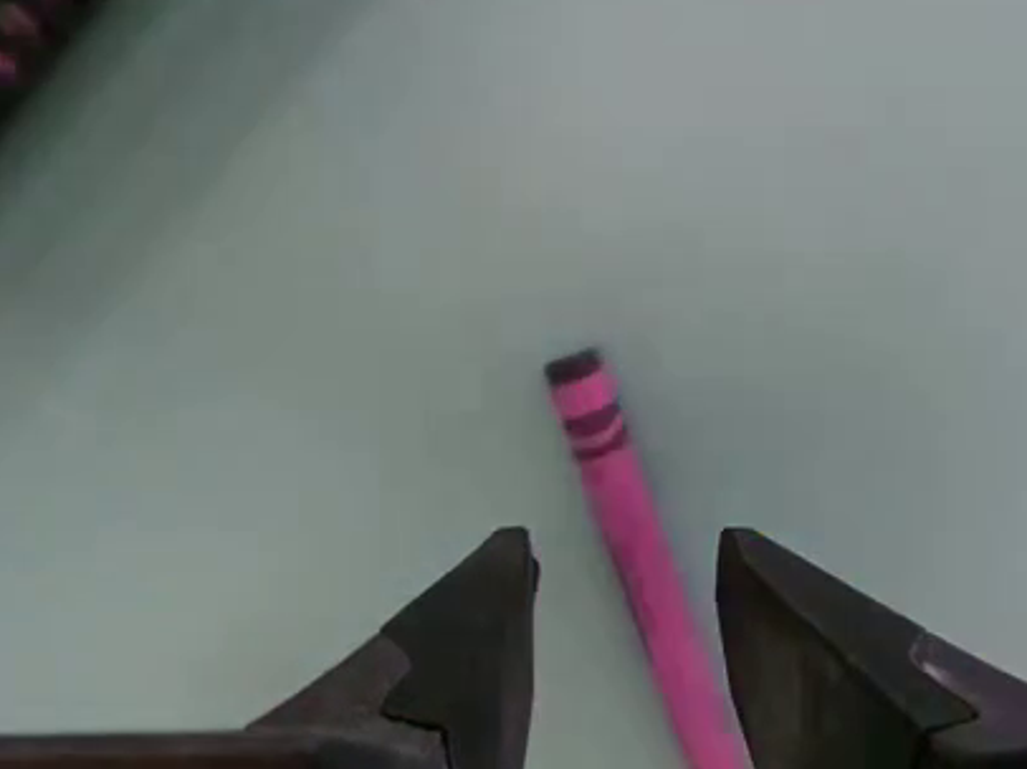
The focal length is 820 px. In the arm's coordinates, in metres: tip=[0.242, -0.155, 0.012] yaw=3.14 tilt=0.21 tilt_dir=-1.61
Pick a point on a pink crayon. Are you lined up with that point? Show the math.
Pink crayon: pixel (641, 572)
Going straight down, the gripper lands at: (625, 571)
Error right in the image ≈ 0.002 m
Error up in the image ≈ 0.002 m
Image right, in the arm's axes = (cos(yaw), sin(yaw)) = (cos(3.14), sin(3.14)) = (-1.000, 0.002)
Image up, in the arm's axes = (-sin(yaw), cos(yaw)) = (-0.002, -1.000)
Move = error right · image right + error up · image up = 0.002 · (-1.000, 0.002) + 0.002 · (-0.002, -1.000) = (-0.002, -0.002) m
Target = tip + move = (0.242, -0.155) + (-0.002, -0.002) = (0.240, -0.157) m
Length of the move = √((-0.002)² + (-0.002)²) = 0.003 m
Lined up (within 0.02 m)? 0.003 < 0.02, so yes
